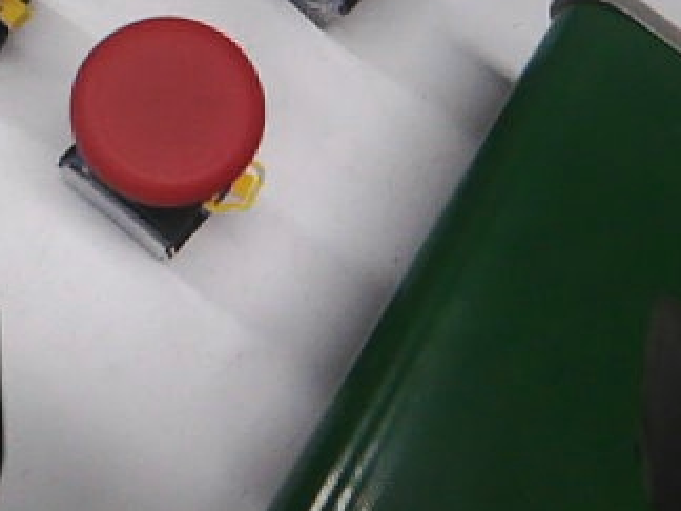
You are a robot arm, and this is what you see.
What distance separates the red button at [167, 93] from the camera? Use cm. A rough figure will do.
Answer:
The camera is 20 centimetres from the red button at [167, 93].
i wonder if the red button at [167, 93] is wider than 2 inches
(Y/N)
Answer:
N
